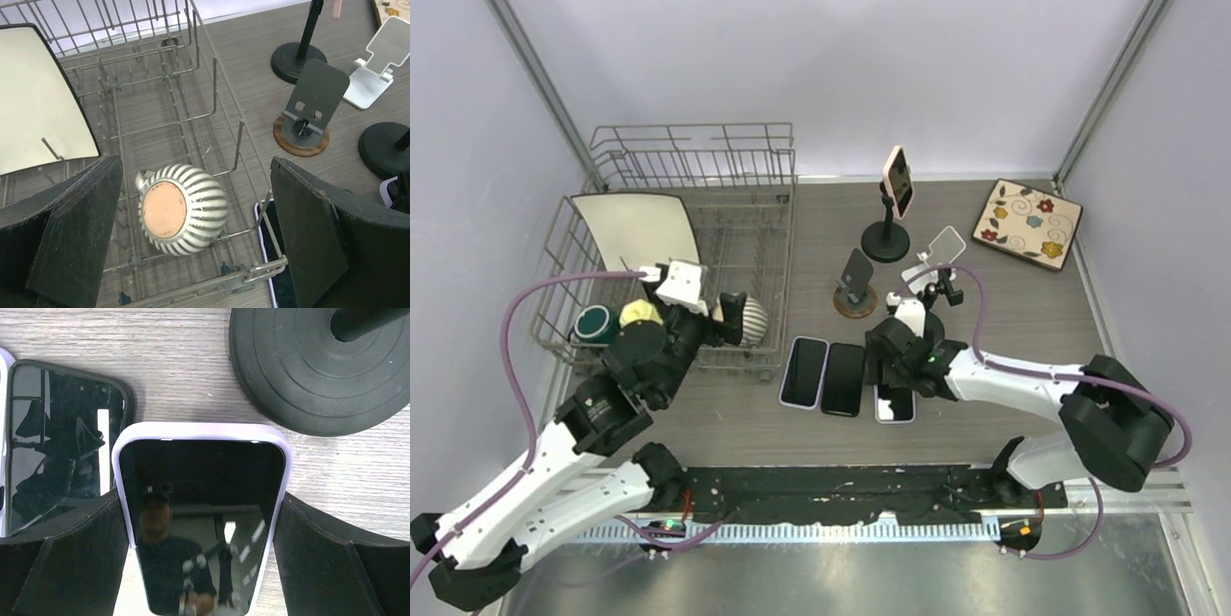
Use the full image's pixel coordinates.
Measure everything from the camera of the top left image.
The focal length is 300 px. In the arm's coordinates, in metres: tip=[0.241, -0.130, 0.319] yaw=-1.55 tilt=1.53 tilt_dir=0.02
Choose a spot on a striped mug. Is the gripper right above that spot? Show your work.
Striped mug: pixel (181, 209)
Where the gripper would land: (205, 280)
Error right in the image ≈ -0.022 m
Error up in the image ≈ 0.043 m
Image right, in the arm's axes = (cos(yaw), sin(yaw)) = (cos(-1.55), sin(-1.55)) = (0.021, -1.000)
Image up, in the arm's axes = (-sin(yaw), cos(yaw)) = (1.000, 0.021)
Move = error right × image right + error up × image up = -0.022 × (0.021, -1.000) + 0.043 × (1.000, 0.021) = (0.043, 0.023) m
Target = tip + move = (0.241, -0.130) + (0.043, 0.023) = (0.284, -0.107) m
Distance to move = √(0.043² + 0.023²) = 0.049 m
Lined up (within 0.02 m)? 0.049 ≥ 0.02, so no
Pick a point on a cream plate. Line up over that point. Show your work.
Cream plate: pixel (12, 102)
Where the gripper would land: (205, 280)
Error right in the image ≈ -0.228 m
Error up in the image ≈ 0.167 m
Image right, in the arm's axes = (cos(yaw), sin(yaw)) = (cos(-1.55), sin(-1.55)) = (0.021, -1.000)
Image up, in the arm's axes = (-sin(yaw), cos(yaw)) = (1.000, 0.021)
Move = error right × image right + error up × image up = -0.228 × (0.021, -1.000) + 0.167 × (1.000, 0.021) = (0.162, 0.232) m
Target = tip + move = (0.241, -0.130) + (0.162, 0.232) = (0.403, 0.102) m
Distance to move = √(0.162² + 0.232²) = 0.283 m
Lined up before moving (within 0.02 m)? 0.283 ≥ 0.02, so no
